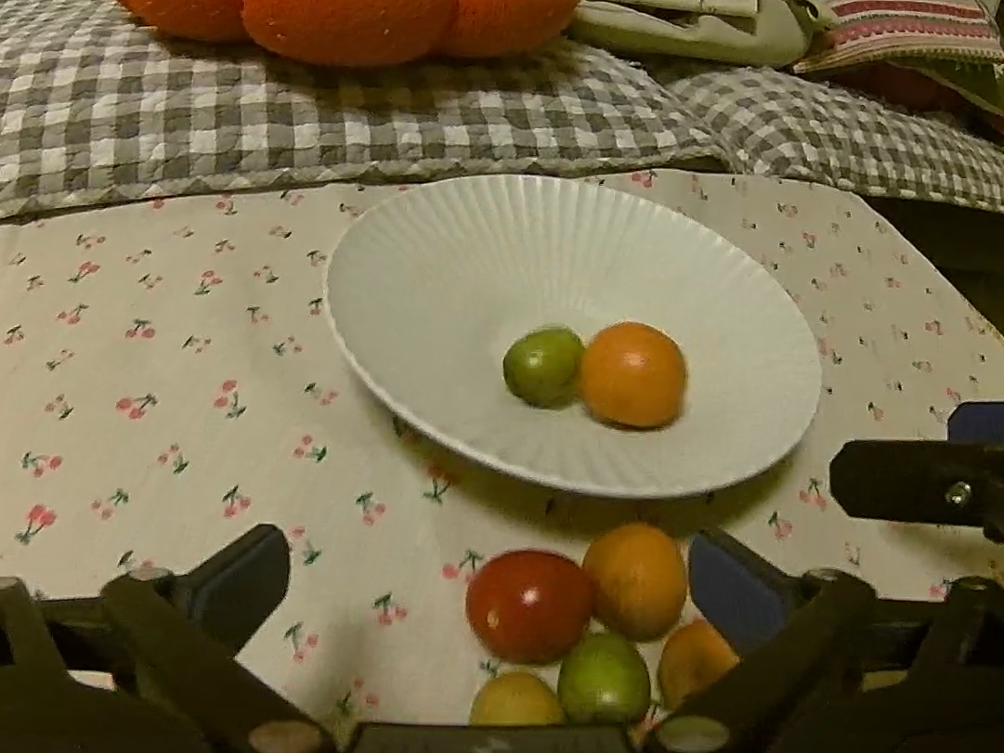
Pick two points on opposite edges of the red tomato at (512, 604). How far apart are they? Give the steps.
True size ≈ 3.7 cm
Edges: (465, 599), (591, 613)
Size in pixels = √((591 - 465)² + (613 - 599)²) = 127 px
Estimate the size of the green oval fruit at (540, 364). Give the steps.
True size ≈ 3.2 cm
Edges: (531, 404), (550, 327)
Size in pixels = √((550 - 531)² + (404 - 327)²) = 79 px
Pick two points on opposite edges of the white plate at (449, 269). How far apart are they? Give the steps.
True size ≈ 20.3 cm
Edges: (328, 268), (816, 402)
Size in pixels = √((816 - 328)² + (402 - 268)²) = 506 px
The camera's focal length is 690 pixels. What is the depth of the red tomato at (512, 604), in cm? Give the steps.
Distance from the camera = focal length × true size / size in pixels = 690 × 3.7 / 127 = 20.1 cm
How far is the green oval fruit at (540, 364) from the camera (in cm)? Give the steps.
Distance from the camera = focal length × true size / size in pixels = 690 × 3.2 / 79 = 27.9 cm
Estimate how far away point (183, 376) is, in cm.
26.6
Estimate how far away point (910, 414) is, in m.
0.32
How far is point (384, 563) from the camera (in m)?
0.22
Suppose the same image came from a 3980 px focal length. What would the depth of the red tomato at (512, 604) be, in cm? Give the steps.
Distance from the camera = focal length × true size / size in pixels = 3980 × 3.7 / 127 = 116.0 cm
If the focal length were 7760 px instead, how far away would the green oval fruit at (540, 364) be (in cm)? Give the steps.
Distance from the camera = focal length × true size / size in pixels = 7760 × 3.2 / 79 = 314.3 cm
